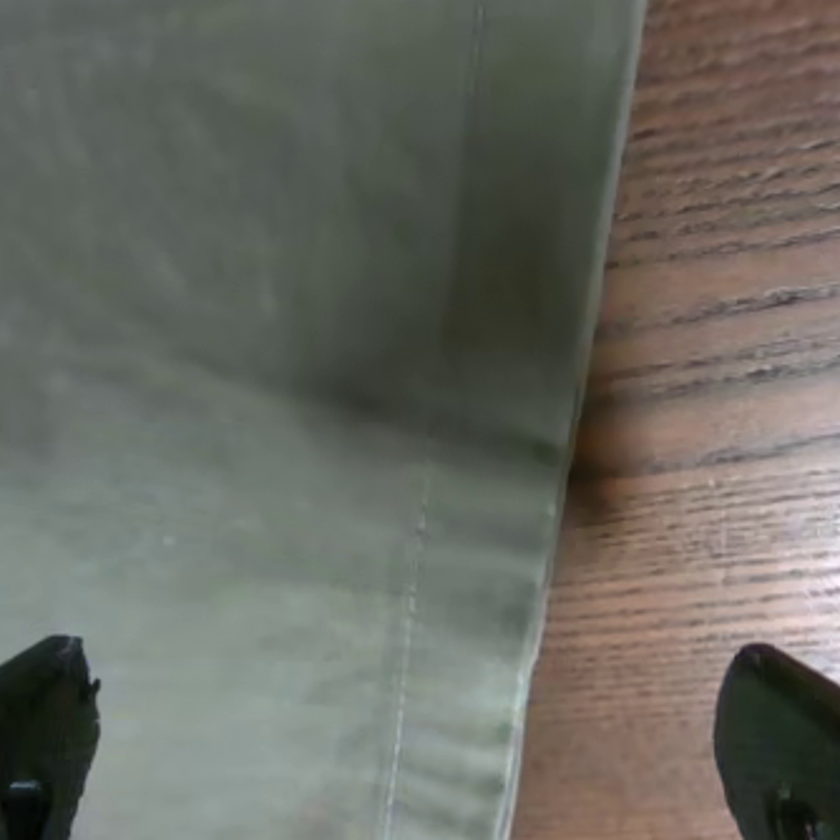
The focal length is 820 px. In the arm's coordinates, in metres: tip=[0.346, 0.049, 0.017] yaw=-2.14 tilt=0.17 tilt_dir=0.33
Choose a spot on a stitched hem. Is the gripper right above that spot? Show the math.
Stitched hem: pixel (438, 438)
Going straight down, the gripper lands at: (431, 550)
Gap right in the image ≈ 0.000 m
Gap up in the image ≈ 0.018 m
Image right, in the arm's axes = (cos(yaw), sin(yaw)) = (cos(-2.14), sin(-2.14)) = (-0.539, -0.842)
Image up, in the arm's axes = (-sin(yaw), cos(yaw)) = (0.842, -0.539)
Move = gap right × image right + gap up × image up = 0.000 × (-0.539, -0.842) + 0.018 × (0.842, -0.539) = (0.015, -0.010) m
Target = tip + move = (0.346, 0.049) + (0.015, -0.010) = (0.361, 0.039) m
Length of the move = √(0.015² + (-0.010)²) = 0.018 m
Lined up (within 0.02 m)? 0.018 < 0.02, so yes
